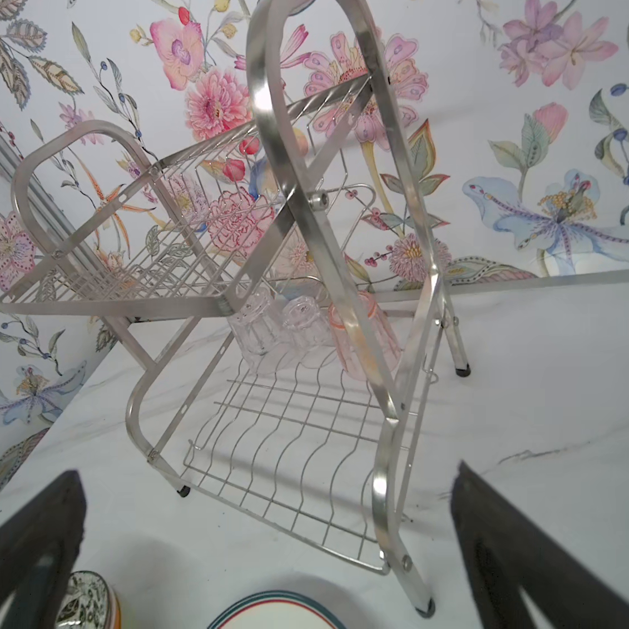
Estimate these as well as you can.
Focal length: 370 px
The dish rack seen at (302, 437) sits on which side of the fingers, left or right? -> Right.
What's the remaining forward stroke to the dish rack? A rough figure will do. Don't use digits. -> Twenty-eight centimetres.
